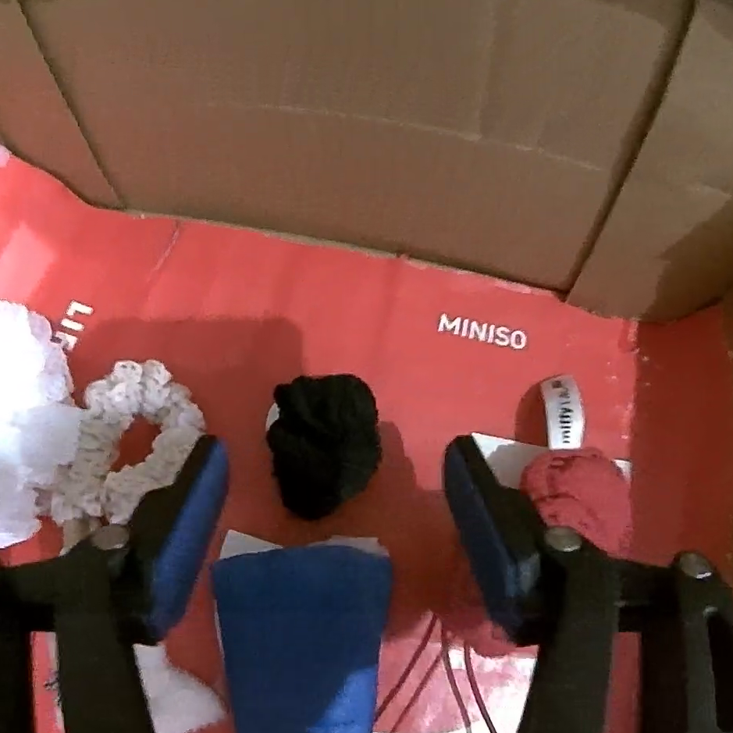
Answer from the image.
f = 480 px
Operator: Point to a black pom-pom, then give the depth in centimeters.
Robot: (325, 447), 13.3 centimeters
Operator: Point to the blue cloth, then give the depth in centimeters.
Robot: (306, 642), 11.9 centimeters
